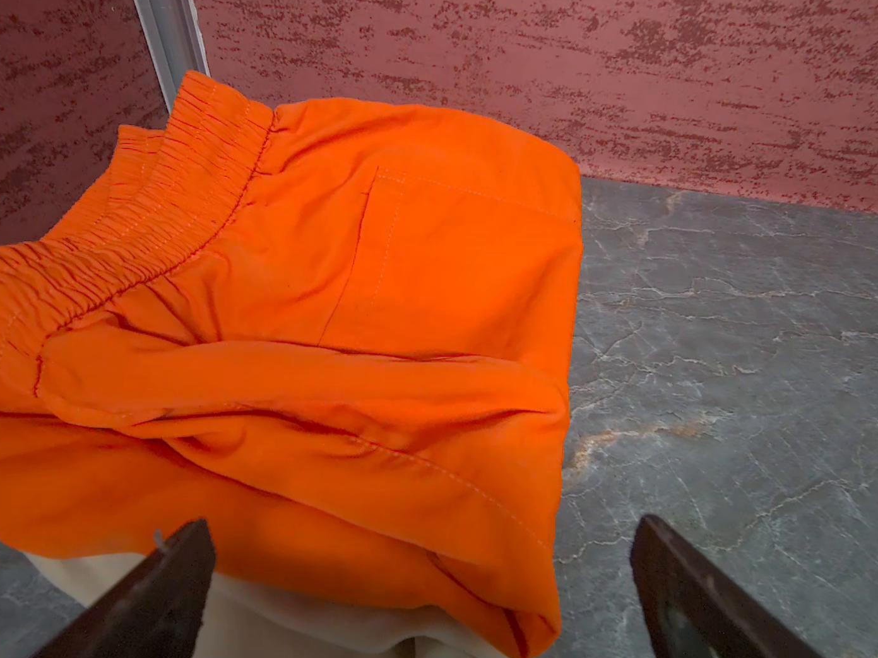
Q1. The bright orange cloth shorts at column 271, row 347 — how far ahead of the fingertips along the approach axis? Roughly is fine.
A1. 8 cm

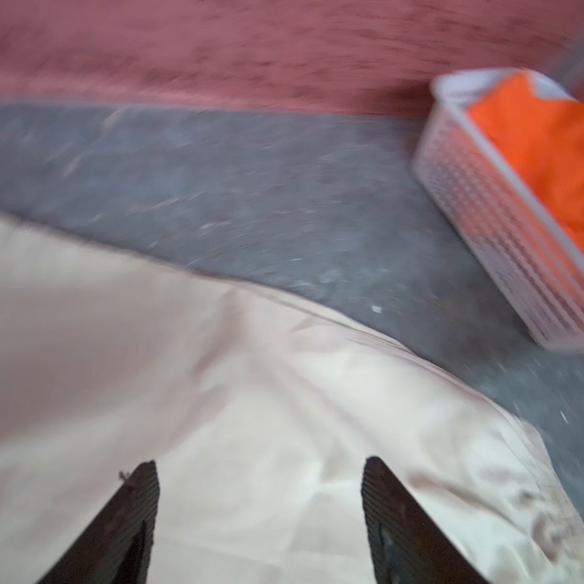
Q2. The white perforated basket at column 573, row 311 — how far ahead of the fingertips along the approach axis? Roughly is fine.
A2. 22 cm

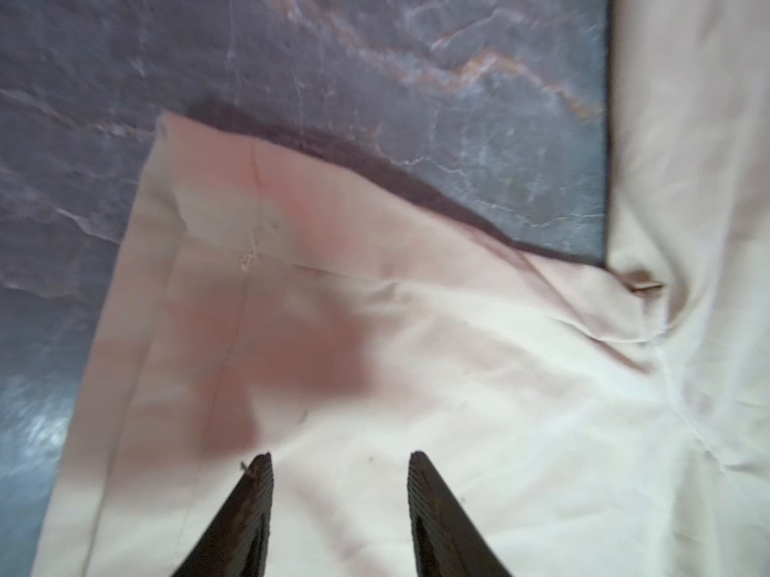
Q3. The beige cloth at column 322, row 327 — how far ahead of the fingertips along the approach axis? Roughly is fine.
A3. 4 cm

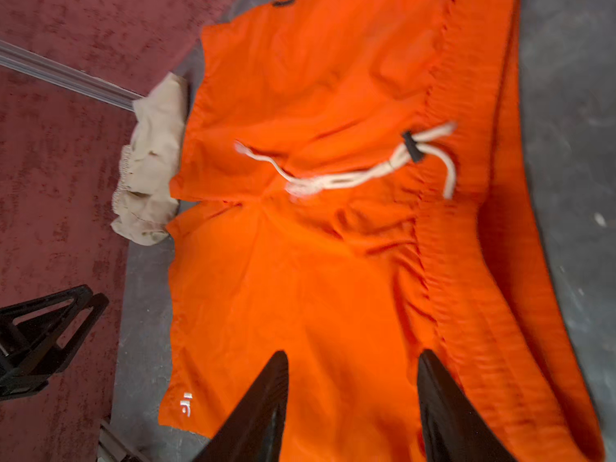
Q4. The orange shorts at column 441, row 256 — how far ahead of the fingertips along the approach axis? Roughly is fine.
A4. 9 cm

